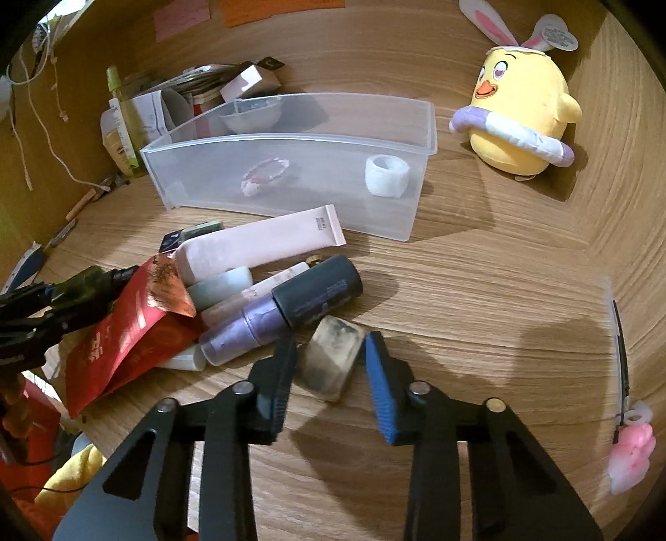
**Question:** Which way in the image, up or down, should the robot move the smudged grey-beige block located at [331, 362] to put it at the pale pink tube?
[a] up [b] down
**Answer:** [a]

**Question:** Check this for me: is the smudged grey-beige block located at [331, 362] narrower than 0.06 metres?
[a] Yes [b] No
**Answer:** [a]

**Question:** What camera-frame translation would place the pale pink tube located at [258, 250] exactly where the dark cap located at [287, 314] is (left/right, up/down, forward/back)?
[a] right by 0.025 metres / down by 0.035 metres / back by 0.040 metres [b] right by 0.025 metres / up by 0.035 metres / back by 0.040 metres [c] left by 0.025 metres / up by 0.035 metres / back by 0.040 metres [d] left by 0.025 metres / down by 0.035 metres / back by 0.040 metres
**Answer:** [a]

